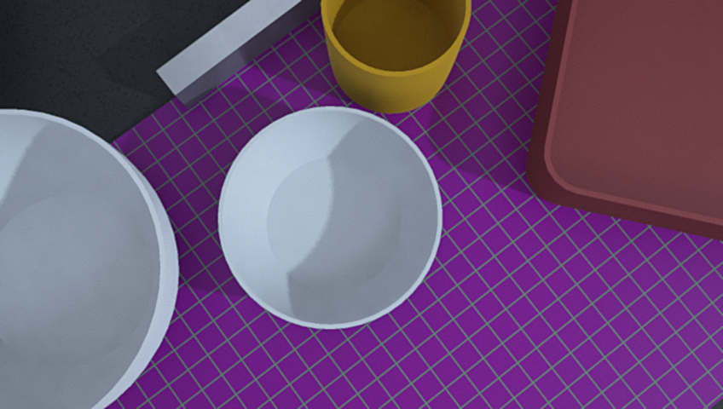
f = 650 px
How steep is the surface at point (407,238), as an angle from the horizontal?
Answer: ~51°
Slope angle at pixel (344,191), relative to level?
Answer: ~0°
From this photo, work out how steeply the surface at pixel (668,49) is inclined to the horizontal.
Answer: ~0°
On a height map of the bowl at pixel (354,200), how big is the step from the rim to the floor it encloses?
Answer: ~2.8 cm
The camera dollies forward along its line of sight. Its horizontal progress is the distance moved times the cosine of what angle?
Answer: ~82°
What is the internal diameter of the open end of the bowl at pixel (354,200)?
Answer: ~8.1 cm
